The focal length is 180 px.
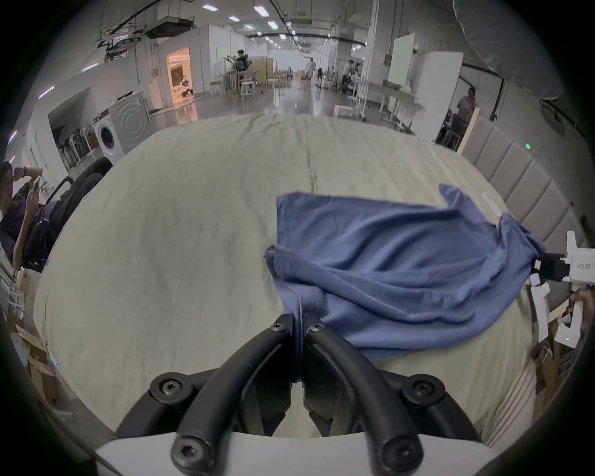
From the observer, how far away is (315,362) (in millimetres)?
73

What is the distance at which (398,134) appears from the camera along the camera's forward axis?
0.703 metres

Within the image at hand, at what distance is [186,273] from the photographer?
0.219 metres

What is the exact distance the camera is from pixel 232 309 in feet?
0.647

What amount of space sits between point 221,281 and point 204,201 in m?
0.178

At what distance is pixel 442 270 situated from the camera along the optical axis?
0.717 feet

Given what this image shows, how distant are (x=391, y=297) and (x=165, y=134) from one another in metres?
1.058

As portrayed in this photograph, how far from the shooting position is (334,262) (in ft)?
0.744

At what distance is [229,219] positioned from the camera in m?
0.284

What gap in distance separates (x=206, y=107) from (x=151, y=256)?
487.2 cm

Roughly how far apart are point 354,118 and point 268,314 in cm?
337.8

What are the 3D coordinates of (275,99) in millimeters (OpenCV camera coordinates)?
(-533, -3300, 3316)

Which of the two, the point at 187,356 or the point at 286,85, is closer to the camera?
the point at 187,356

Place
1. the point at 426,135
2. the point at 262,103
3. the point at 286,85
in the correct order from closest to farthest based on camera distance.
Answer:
the point at 426,135 → the point at 262,103 → the point at 286,85

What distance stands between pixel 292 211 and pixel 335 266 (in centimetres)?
11.8

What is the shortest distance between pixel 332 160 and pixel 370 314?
15.27 inches

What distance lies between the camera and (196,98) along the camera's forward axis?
13.534ft

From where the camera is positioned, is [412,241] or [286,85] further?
[286,85]

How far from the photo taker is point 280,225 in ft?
0.898

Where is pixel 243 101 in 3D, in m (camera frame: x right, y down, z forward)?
(-1.293, -3.278, 3.261)

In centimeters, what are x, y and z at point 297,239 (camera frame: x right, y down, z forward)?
(-0.1, 0.0, 25.8)

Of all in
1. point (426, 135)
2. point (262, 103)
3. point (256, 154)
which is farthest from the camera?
point (262, 103)

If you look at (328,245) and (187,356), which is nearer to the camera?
(187,356)
